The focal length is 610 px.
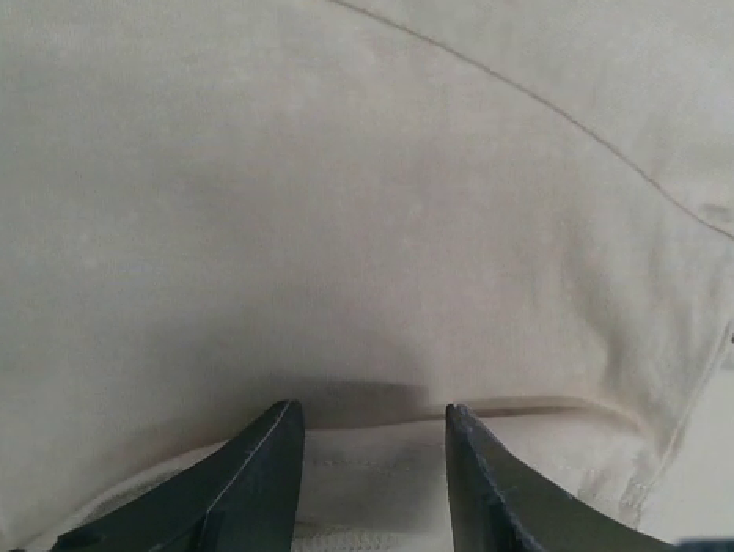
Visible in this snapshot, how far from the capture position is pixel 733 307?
0.511 ft

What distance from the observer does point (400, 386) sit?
159 mm

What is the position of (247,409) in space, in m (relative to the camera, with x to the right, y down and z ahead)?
(-0.029, 0.033, 0.152)

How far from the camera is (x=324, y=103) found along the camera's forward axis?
13.8 cm

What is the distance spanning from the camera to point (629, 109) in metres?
0.158

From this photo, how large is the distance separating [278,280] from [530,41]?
0.275 ft

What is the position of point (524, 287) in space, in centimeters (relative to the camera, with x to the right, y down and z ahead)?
(4.1, 0.3, 16.0)

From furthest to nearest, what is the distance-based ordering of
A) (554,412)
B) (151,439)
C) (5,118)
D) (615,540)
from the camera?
(554,412) > (151,439) > (5,118) > (615,540)

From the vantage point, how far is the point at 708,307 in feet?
0.510

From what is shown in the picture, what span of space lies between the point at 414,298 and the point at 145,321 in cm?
6.3

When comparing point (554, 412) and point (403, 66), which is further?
point (554, 412)

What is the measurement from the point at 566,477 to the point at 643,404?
1.18 inches

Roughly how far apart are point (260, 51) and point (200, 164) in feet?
0.088

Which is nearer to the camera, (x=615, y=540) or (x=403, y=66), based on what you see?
(x=615, y=540)

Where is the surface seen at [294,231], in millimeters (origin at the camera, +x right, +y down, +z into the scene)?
(-16, -10, 143)

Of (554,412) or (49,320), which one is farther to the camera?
(554,412)

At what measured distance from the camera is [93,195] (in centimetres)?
13.1

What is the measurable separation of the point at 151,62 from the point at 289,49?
28 mm

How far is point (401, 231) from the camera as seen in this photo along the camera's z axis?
0.151 m

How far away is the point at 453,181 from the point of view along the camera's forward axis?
5.99 inches

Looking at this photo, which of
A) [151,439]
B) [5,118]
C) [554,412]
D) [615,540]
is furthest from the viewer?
[554,412]

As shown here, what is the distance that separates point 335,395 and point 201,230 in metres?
0.052

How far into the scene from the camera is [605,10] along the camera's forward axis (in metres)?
0.153
